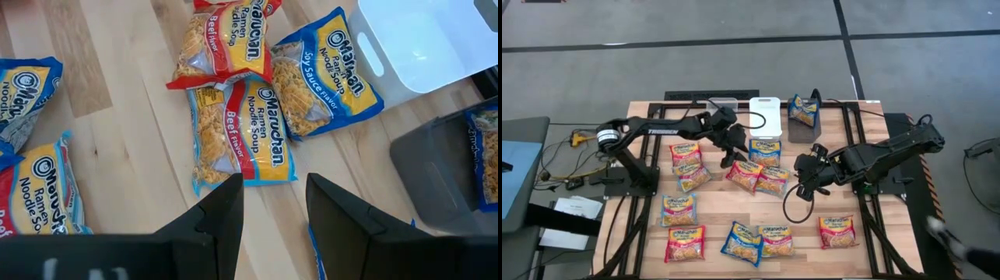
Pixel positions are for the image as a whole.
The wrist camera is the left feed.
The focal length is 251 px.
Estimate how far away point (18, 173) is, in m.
0.242
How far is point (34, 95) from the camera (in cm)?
26.5
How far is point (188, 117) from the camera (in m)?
0.314
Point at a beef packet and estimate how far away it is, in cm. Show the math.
Pixel: (242, 136)
Opposite edges: (194, 140), (284, 128)
Span in the image = √((284 - 194)² + (140 - 128)²) = 91 px
Real span ≈ 10.4 cm
Depth = focal length · real span / span in the image = 251 · 10.4 / 91 = 28.7 cm
